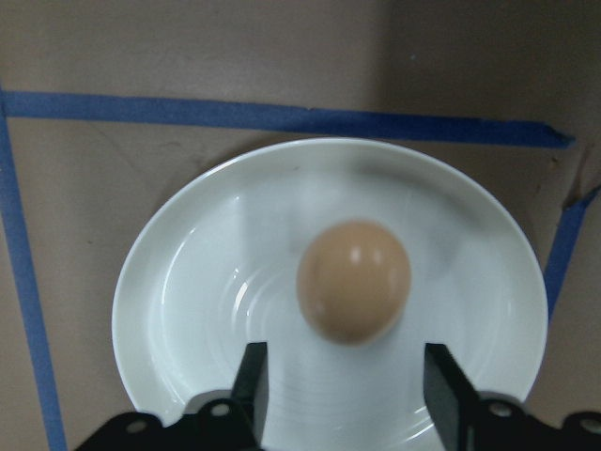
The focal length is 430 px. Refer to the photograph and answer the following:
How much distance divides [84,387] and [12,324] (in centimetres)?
4.7

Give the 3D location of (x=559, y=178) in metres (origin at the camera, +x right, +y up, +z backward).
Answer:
(0.105, 0.020, -0.180)

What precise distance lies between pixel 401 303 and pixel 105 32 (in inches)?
6.40

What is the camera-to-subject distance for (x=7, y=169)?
7.08 inches

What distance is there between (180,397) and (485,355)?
147 mm

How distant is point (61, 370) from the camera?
0.217 meters

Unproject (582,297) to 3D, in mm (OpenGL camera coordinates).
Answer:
(128, -33, -200)

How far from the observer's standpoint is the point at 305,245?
186mm

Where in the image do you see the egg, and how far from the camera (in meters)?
[355,279], 0.184 meters

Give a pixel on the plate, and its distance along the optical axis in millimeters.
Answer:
(188,281), 192 millimeters

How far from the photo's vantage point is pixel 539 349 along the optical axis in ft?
0.622

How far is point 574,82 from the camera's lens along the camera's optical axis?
16.6 centimetres

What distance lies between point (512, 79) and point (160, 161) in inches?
5.60

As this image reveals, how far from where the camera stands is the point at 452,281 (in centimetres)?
19.1

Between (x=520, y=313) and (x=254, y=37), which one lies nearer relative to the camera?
(x=254, y=37)

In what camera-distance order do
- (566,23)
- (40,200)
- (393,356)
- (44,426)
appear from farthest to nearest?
(44,426) → (393,356) → (40,200) → (566,23)

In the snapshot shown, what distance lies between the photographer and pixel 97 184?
0.597 feet

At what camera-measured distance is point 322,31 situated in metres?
0.160

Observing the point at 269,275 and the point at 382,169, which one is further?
the point at 269,275
